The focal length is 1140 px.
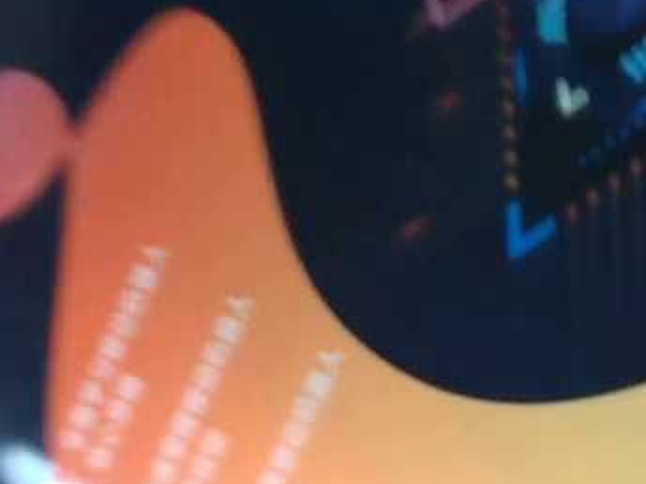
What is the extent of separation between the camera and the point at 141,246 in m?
0.17

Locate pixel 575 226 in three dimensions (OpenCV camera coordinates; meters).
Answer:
(0.033, -0.002, 0.146)

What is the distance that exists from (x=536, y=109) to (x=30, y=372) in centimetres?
8.9

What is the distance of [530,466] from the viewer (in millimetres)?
148

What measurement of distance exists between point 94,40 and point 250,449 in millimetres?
67

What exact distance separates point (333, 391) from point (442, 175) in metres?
0.03

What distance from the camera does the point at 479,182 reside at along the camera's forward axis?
5.95 inches

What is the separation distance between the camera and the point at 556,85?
14.7cm

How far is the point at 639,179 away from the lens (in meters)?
0.14

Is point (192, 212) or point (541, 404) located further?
point (192, 212)

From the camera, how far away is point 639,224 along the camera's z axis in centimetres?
14.2

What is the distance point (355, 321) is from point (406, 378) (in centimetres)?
1.1

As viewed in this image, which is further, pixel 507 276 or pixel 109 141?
pixel 109 141

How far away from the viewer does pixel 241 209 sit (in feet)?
0.55

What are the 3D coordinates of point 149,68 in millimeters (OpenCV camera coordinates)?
(-26, -26, 173)

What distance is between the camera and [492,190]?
5.92 inches

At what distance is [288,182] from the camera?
163 mm

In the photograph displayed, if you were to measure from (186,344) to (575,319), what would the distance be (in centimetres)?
5.8

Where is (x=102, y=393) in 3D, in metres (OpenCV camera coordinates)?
(-0.033, 0.023, 0.176)

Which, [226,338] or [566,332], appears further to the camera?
[226,338]

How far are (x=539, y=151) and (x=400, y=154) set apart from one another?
0.02 m
